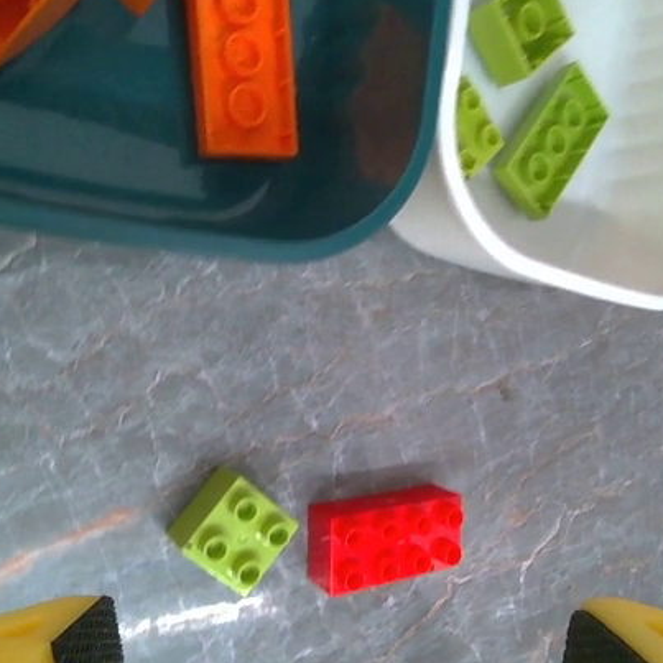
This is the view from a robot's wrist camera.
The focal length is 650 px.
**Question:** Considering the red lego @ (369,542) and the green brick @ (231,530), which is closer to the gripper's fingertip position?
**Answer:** The green brick.

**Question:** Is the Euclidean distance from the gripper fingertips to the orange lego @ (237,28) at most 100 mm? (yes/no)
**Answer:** No.

